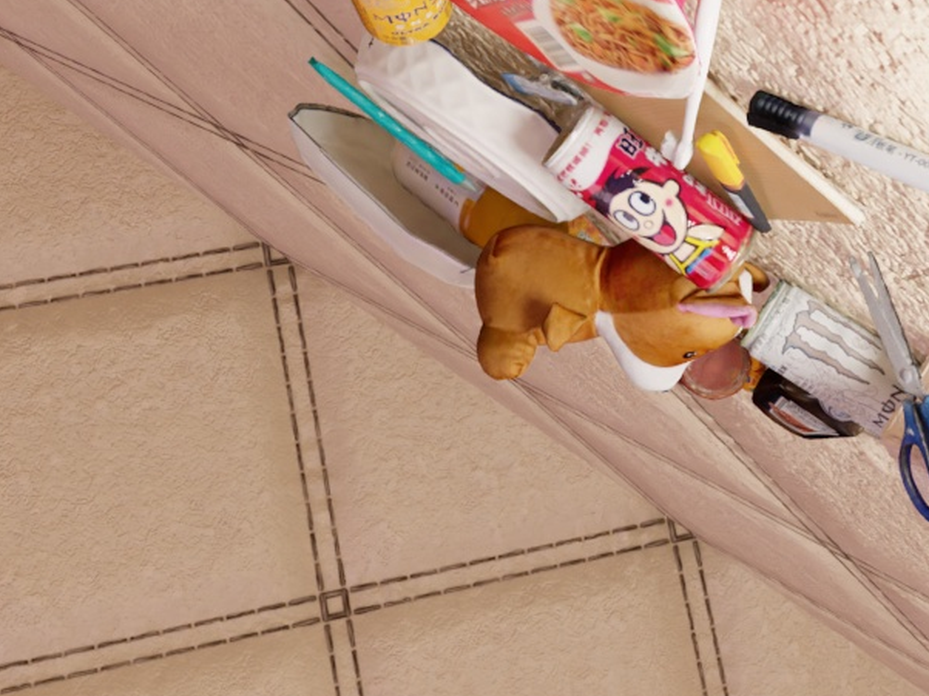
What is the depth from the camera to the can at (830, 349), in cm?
97.5
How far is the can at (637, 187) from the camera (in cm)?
87.4
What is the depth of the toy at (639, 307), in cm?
96.3
